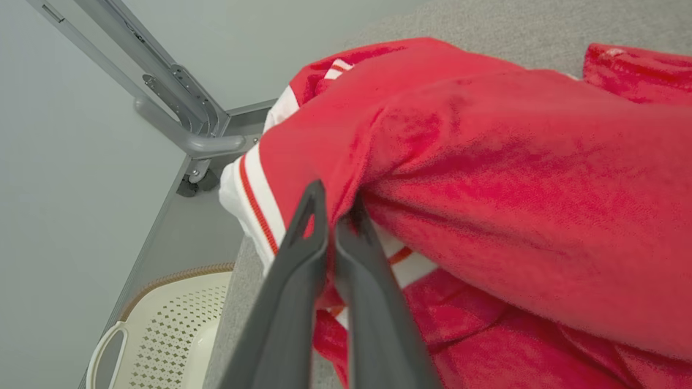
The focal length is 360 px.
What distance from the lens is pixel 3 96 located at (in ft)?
1.615

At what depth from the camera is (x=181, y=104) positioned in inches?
32.50

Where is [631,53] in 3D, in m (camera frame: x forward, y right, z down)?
(0.177, 0.140, -0.069)

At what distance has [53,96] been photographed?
22.00 inches

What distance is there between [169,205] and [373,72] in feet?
2.466

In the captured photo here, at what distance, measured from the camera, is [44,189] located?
54.6 cm

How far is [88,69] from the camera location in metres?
0.618

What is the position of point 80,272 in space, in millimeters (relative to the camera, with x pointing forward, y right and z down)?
(594, -465, 138)

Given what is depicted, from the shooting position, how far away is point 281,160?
5.27 inches

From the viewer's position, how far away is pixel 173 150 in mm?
800

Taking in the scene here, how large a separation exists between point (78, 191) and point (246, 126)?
41.3 cm

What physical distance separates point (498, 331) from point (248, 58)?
29.44 inches

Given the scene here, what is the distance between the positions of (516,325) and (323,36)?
65.6 centimetres

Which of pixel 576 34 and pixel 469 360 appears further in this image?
pixel 576 34

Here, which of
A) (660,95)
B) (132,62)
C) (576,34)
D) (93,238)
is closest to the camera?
(660,95)

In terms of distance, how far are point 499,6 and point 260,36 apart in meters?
0.549

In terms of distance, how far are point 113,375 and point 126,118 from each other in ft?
1.545

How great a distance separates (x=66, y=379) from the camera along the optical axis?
56.3 centimetres

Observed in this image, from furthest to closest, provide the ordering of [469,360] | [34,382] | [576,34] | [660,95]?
[34,382]
[576,34]
[660,95]
[469,360]

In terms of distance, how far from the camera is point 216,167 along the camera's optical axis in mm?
862

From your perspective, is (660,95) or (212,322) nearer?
(660,95)

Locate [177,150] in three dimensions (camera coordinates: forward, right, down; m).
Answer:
(0.808, -0.396, -0.102)

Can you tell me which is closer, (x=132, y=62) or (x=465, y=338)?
(x=465, y=338)
